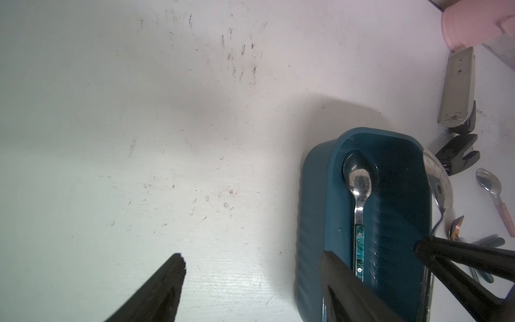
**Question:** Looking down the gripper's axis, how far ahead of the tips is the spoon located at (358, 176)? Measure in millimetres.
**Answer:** 152 millimetres

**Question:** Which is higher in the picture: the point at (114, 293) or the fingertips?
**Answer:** the fingertips

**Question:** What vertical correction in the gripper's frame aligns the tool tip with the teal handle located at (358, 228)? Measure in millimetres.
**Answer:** down: 108 millimetres

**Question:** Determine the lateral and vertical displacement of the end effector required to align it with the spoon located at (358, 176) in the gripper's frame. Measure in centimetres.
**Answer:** right: 14.4 centimetres, down: 4.6 centimetres

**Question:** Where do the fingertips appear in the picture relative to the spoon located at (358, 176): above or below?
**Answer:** below

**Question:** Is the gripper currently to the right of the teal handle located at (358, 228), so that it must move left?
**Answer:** no

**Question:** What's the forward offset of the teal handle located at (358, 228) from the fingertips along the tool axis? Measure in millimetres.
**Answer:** 122 millimetres

